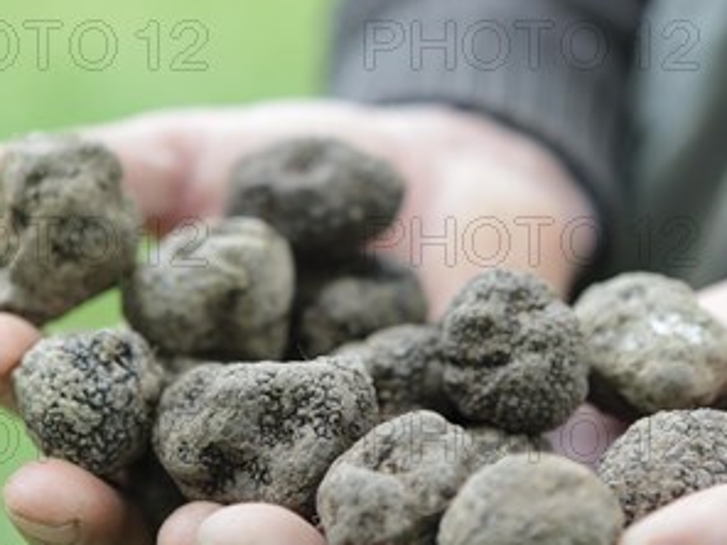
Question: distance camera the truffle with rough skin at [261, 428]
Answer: Roughly 17.8in.

